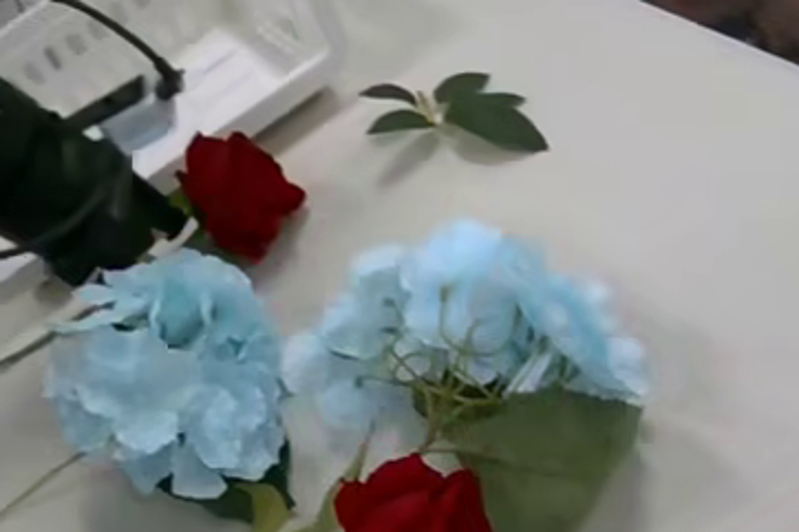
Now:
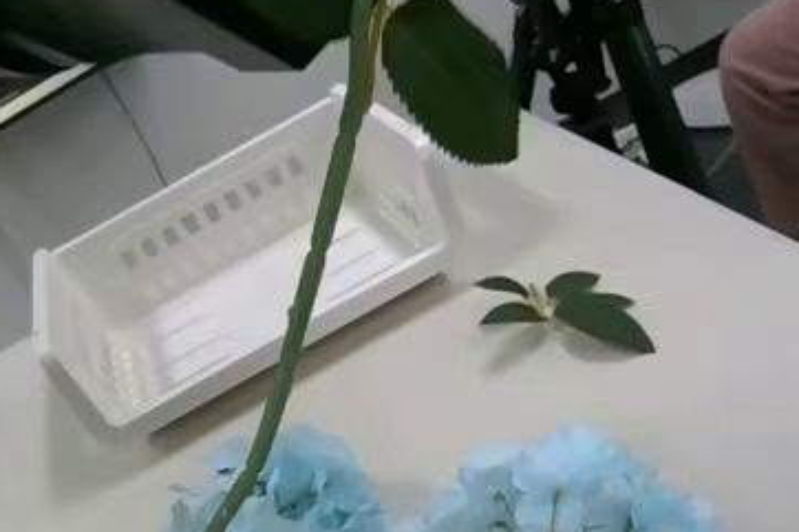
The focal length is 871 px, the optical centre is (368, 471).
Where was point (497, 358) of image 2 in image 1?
[388, 170]
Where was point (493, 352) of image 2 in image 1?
[383, 164]
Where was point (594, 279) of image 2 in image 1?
[485, 79]
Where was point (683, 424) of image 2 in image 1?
[576, 219]
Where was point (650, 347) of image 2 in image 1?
[542, 144]
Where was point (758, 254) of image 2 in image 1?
[649, 38]
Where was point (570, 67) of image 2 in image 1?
out of view
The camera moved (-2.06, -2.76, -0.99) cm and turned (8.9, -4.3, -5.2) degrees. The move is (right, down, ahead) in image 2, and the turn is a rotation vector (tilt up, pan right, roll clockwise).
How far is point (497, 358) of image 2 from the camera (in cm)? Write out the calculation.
Match in image 1: (388, 170)
Lens distortion: small
With the camera's turn undone = (388, 170) rotated by (-8.9, 4.3, 5.2) degrees = (472, 319)
Parallax in y = 319 − 358 = -39 px
Pixels from centre = 319 − 471 = -152 px
Depth = (focal length × move down − pixels from centre × move ahead) ÷ parallax = (871 × (-2.76) − (-152) × (-0.99)) ÷ (-39) = (-2403.96 − 150.48) ÷ (-39) = -2554.44 ÷ (-39) = 65.5 cm
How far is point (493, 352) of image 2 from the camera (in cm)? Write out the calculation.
Match in image 1: (383, 164)
Lens distortion: small
With the camera's turn undone = (383, 164) rotated by (-8.9, 4.3, 5.2) degrees = (468, 313)
Parallax in y = 313 − 352 = -39 px
Pixels from centre = 313 − 471 = -158 px
Depth = (focal length × move down − pixels from centre × move ahead) ÷ parallax = (871 × (-2.76) − (-158) × (-0.99)) ÷ (-39) = (-2403.96 − 156.42) ÷ (-39) = -2560.38 ÷ (-39) = 65.7 cm
